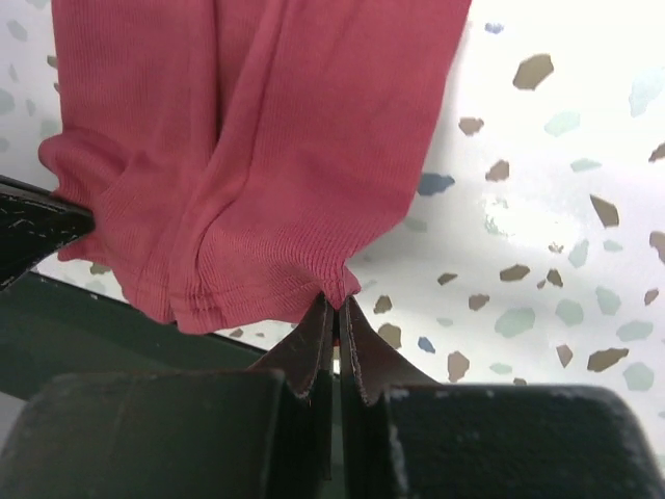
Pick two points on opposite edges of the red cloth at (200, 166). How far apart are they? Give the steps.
Real size ≈ 18.0 cm
Endpoints: (47, 166), (421, 166)
Size in the image = 421 - 47 = 374 px
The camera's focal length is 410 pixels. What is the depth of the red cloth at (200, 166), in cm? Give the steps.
Distance from the camera = focal length × real size / size in the image = 410 × 18.0 / 374 = 19.7 cm
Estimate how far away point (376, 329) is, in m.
0.227
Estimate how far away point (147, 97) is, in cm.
19.5
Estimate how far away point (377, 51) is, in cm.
16.9
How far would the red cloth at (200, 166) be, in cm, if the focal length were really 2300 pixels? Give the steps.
Distance from the camera = focal length × real size / size in the image = 2300 × 18.0 / 374 = 110.7 cm
